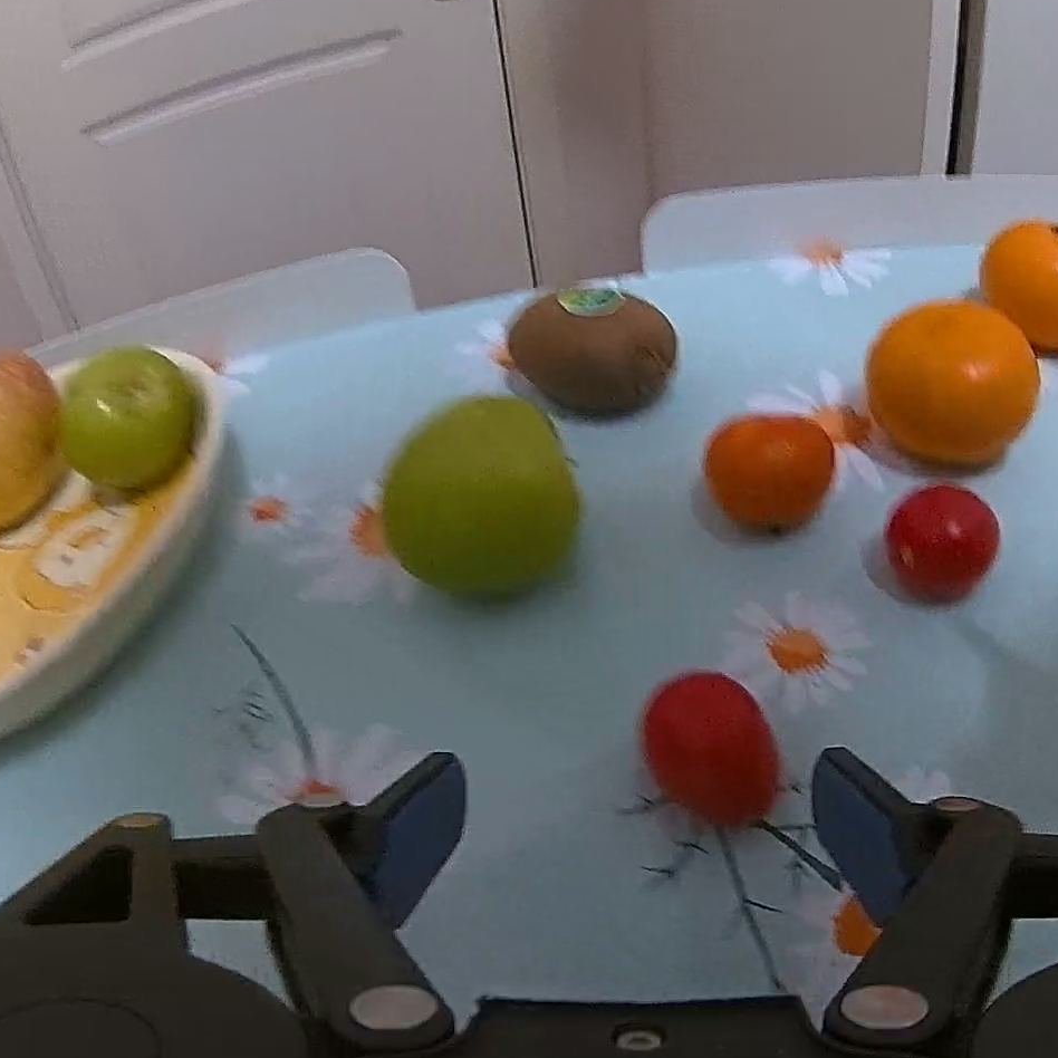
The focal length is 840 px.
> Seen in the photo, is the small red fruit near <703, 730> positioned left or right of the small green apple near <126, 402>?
Right.
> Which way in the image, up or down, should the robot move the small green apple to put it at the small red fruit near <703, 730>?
Down.
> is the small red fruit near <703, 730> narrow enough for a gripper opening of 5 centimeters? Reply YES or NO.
YES.
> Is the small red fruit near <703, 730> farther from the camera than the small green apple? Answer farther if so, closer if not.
Closer.
